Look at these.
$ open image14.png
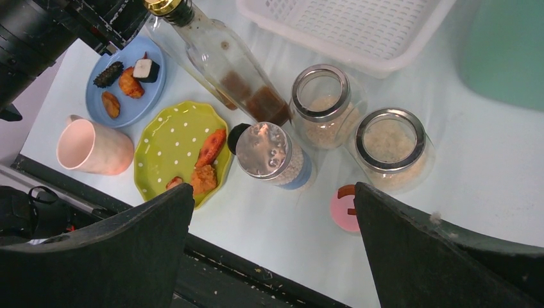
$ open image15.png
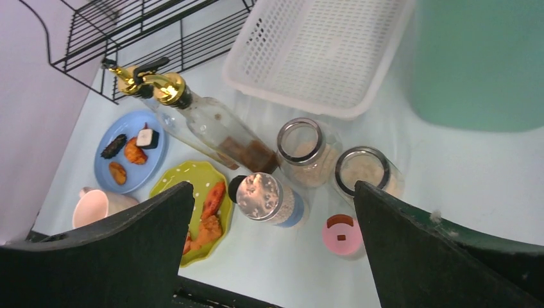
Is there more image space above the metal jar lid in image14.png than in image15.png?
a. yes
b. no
b. no
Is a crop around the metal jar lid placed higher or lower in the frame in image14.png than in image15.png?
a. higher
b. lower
a. higher
